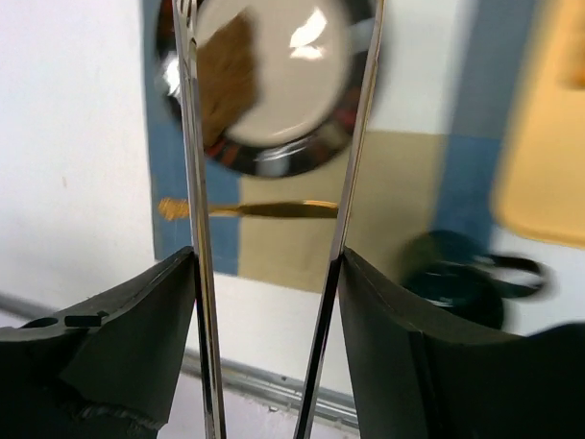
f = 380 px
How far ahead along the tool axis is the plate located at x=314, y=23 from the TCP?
25.8 cm
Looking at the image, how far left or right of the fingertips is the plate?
right by 3.2 cm
